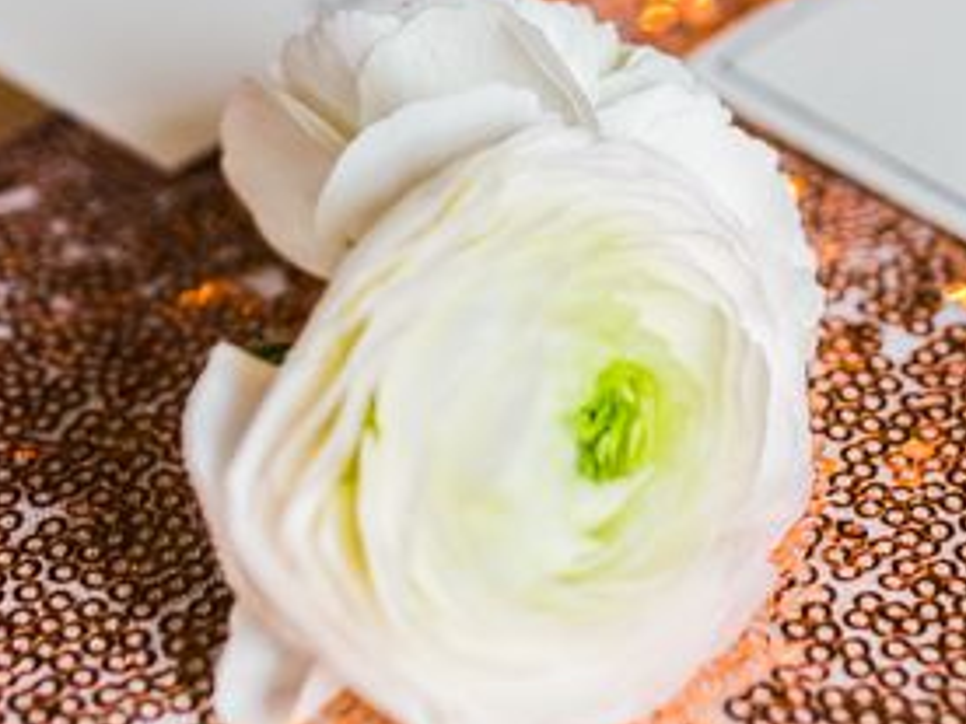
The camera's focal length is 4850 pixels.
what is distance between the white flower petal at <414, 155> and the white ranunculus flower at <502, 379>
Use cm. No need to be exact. 2 cm
